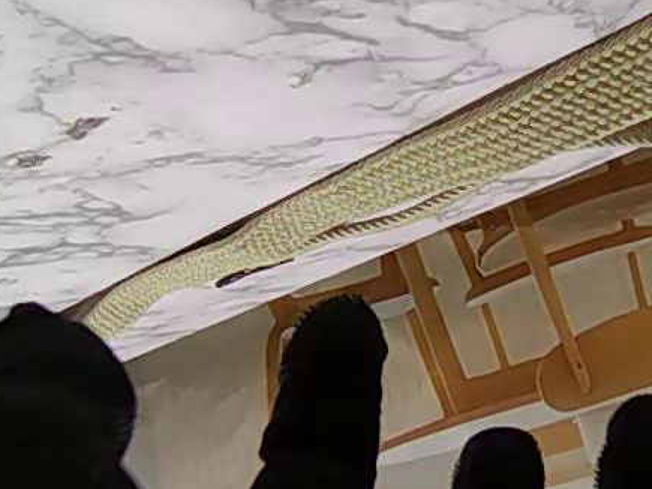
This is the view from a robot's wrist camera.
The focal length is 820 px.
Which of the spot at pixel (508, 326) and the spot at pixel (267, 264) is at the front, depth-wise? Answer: The spot at pixel (267, 264).
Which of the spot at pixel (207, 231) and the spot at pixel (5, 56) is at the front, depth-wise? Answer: The spot at pixel (5, 56).
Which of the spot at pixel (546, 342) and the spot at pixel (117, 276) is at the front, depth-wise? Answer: The spot at pixel (117, 276).
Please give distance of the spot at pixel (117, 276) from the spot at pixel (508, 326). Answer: Roughly 323 millimeters.
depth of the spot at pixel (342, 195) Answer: Roughly 346 millimeters.
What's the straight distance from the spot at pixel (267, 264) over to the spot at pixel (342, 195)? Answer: Roughly 79 millimeters.
